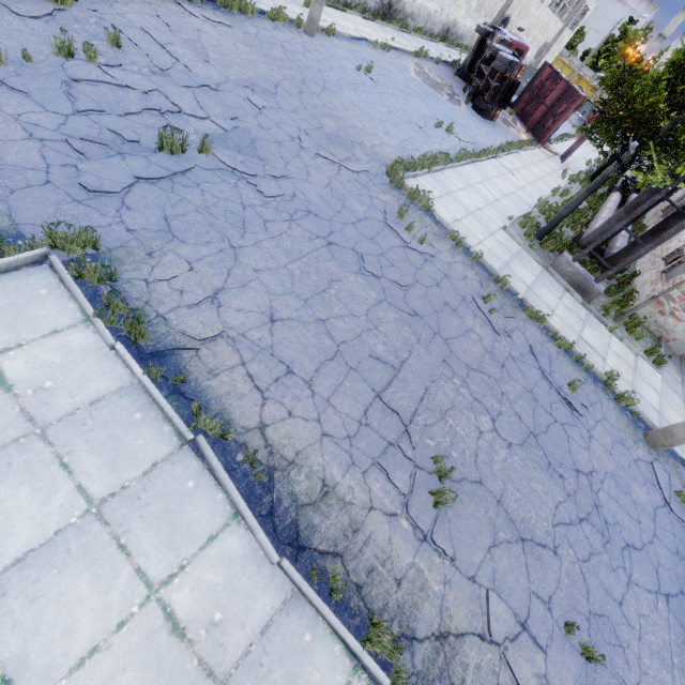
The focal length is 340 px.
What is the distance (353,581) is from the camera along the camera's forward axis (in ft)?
13.1

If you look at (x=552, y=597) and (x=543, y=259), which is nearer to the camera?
(x=552, y=597)

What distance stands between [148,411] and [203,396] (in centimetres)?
64

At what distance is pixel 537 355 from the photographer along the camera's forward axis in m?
8.41

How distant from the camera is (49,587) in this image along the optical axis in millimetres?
2955

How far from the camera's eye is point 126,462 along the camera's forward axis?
3.66 meters

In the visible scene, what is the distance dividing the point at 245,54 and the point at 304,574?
1340cm

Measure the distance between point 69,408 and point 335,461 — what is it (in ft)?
10.4

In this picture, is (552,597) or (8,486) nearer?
(8,486)

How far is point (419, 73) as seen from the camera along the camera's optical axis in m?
18.9

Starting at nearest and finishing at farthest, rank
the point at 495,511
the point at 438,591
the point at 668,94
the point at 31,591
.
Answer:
the point at 31,591 < the point at 438,591 < the point at 495,511 < the point at 668,94

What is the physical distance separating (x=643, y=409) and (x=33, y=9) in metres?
17.1

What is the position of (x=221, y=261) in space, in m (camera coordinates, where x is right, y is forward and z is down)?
(-2.02, 5.70, -1.34)

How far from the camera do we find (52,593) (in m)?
2.94

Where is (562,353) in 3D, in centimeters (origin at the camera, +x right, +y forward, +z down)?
(583, 909, 30)

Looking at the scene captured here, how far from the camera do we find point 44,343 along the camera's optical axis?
3.93 m

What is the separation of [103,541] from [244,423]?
1.76m

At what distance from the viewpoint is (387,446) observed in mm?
5191

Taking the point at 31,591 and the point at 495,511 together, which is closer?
the point at 31,591

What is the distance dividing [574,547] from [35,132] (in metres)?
11.1

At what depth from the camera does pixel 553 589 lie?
16.8ft

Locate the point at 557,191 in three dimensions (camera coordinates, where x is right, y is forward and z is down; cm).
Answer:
(1111, 1773, -784)

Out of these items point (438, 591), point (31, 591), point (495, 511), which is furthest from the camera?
point (495, 511)
